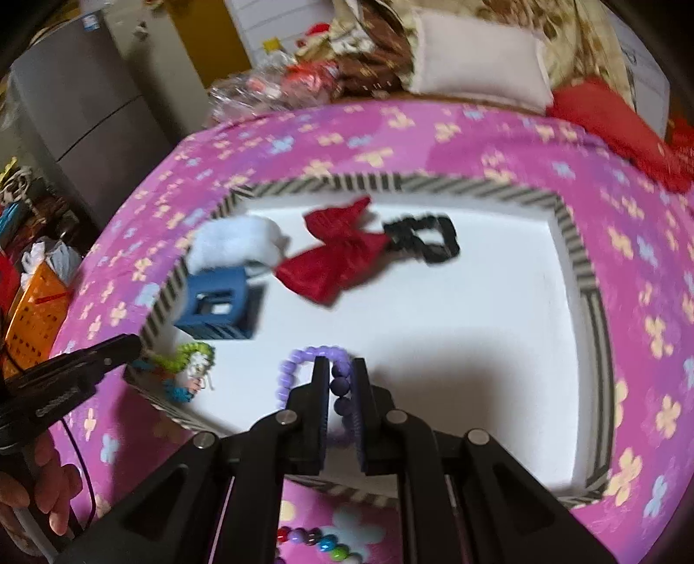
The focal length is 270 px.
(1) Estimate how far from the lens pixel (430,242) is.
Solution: Approximately 18.1 cm
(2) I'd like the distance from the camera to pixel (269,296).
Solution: Approximately 21.1 cm
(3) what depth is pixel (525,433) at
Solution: Approximately 11.0 cm
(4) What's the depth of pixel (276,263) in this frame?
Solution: Approximately 21.8 cm
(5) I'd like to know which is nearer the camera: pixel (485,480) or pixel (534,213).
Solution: Pixel (485,480)
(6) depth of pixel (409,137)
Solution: Approximately 31.4 cm
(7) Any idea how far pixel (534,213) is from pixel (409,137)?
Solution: Approximately 21.4 cm
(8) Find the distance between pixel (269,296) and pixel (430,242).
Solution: Approximately 13.2 cm
